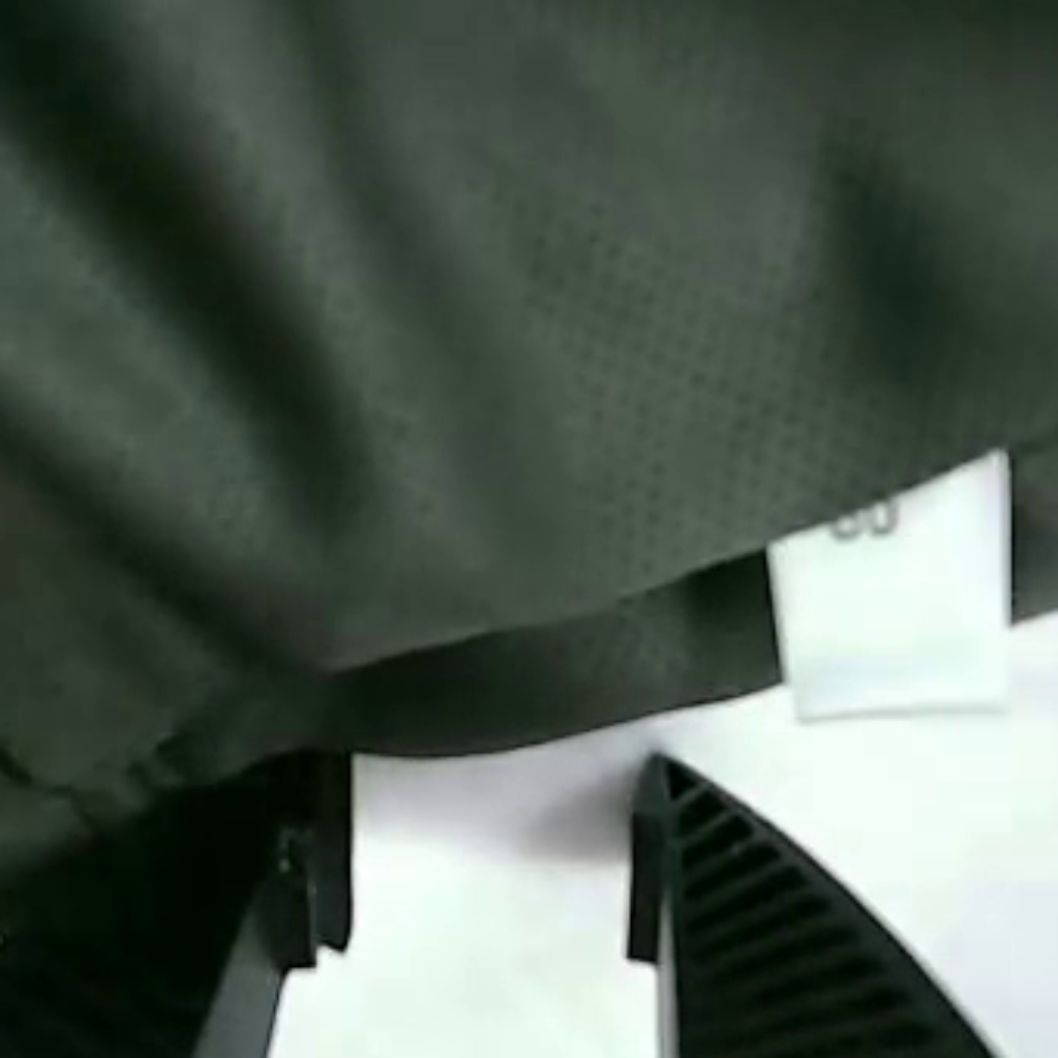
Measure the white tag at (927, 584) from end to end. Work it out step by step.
Physical size ≈ 1.8 cm
Edge pixels: (775, 593), (1010, 580)
Size in pixels = √((1010 − 775)² + (593 − 580)²) = 235 px
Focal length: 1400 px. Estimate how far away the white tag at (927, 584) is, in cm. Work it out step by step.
Depth = focal length × physical size / size in pixels = 1400 × 1.8 / 235 = 10.7 cm
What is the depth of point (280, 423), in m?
0.101
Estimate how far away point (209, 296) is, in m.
0.098
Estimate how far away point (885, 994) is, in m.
0.094
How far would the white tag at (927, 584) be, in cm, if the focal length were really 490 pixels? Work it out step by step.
Depth = focal length × physical size / size in pixels = 490 × 1.8 / 235 = 3.8 cm
